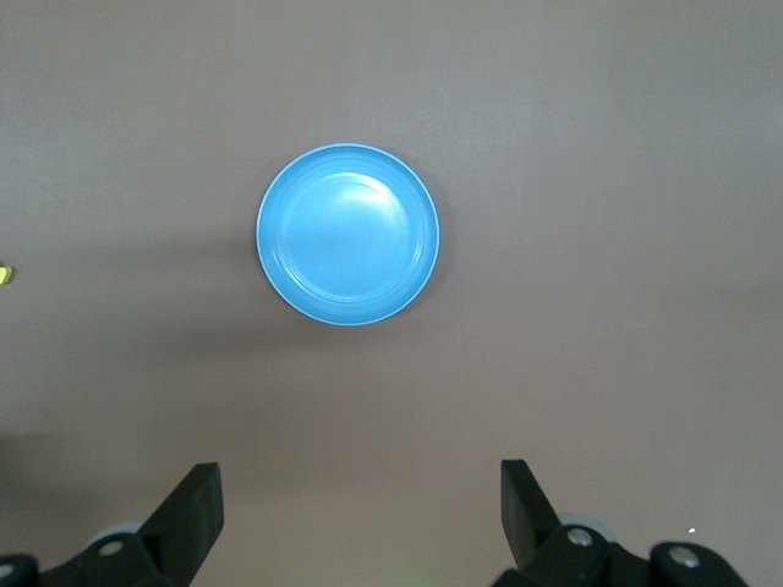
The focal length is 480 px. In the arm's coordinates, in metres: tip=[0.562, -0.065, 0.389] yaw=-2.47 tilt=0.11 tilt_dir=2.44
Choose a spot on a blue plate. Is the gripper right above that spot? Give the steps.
Blue plate: pixel (348, 236)
Where the gripper would land: (374, 273)
Offset right in the image ≈ -0.028 m
Offset up in the image ≈ 0.042 m
Image right, in the arm's axes = (cos(yaw), sin(yaw)) = (cos(-2.47), sin(-2.47)) = (-0.783, -0.622)
Image up, in the arm's axes = (-sin(yaw), cos(yaw)) = (0.622, -0.783)
Move = offset right × image right + offset up × image up = -0.028 × (-0.783, -0.622) + 0.042 × (0.622, -0.783) = (0.048, -0.015) m
Goal = tip + move = (0.562, -0.065) + (0.048, -0.015) = (0.610, -0.080) m
Distance to move = √(0.048² + (-0.015)²) = 0.050 m
Lined up (within 0.02 m)? 0.050 ≥ 0.02, so no
